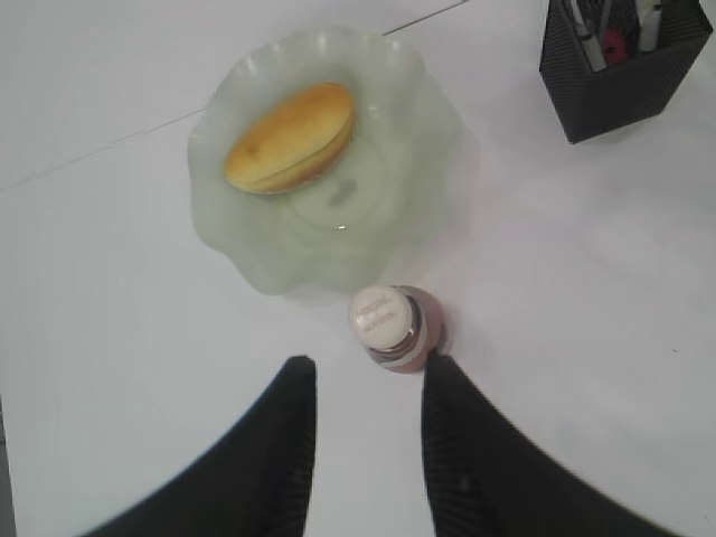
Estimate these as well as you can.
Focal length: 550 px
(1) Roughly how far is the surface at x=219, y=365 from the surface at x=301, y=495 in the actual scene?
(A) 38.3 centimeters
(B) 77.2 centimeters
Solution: (A) 38.3 centimeters
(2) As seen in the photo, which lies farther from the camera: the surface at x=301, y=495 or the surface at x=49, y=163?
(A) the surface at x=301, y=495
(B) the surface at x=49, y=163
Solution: (B) the surface at x=49, y=163
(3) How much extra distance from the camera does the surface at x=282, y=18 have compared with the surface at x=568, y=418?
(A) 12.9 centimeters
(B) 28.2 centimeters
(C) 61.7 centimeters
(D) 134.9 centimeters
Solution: (A) 12.9 centimeters
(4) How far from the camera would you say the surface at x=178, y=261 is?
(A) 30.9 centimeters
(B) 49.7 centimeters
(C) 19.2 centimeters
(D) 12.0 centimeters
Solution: (B) 49.7 centimeters
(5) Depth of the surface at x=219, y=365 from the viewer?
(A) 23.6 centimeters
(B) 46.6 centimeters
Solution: (B) 46.6 centimeters
